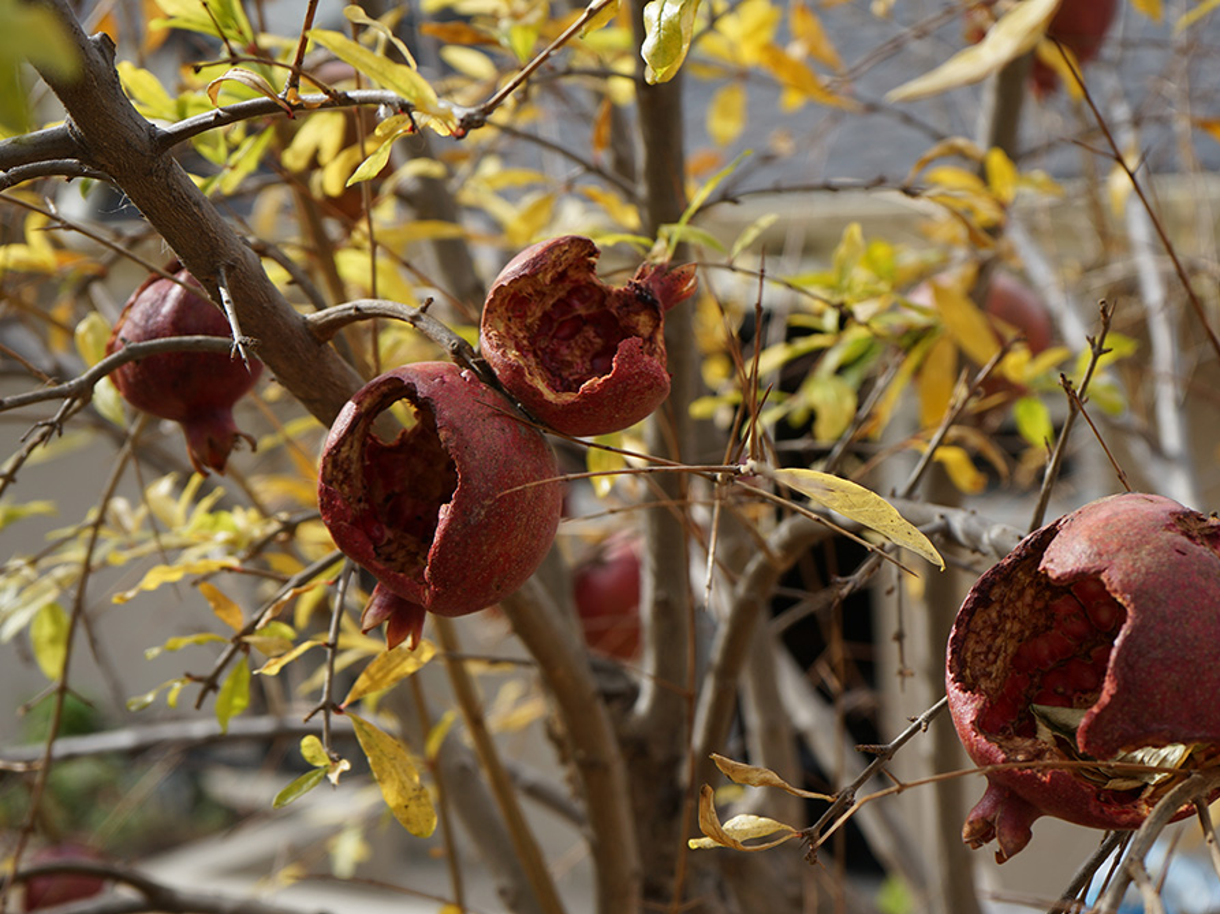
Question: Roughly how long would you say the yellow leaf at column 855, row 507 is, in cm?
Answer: 5.1

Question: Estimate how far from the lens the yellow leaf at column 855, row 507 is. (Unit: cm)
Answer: 45.1

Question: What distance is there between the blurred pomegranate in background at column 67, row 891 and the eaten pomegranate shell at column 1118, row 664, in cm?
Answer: 65.8

